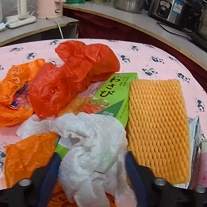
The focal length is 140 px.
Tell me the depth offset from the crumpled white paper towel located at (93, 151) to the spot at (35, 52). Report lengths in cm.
20.3 cm

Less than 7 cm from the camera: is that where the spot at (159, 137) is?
no

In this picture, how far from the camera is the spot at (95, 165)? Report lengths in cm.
9.8 cm

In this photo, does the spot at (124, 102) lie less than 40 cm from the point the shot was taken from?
yes

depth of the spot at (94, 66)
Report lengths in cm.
18.7 cm

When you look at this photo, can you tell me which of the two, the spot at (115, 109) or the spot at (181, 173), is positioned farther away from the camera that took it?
the spot at (115, 109)

